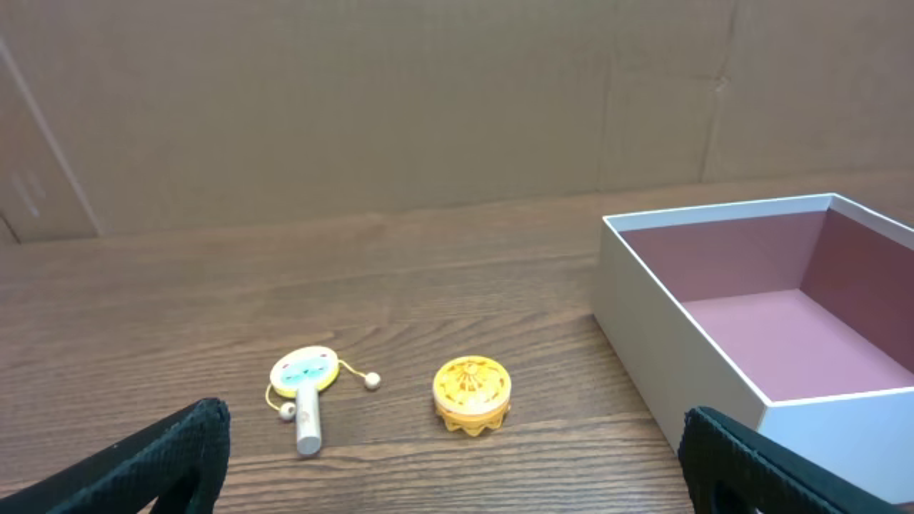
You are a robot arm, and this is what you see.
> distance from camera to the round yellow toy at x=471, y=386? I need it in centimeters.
Estimated at 30.5 cm.
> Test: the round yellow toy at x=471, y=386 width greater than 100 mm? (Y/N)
N
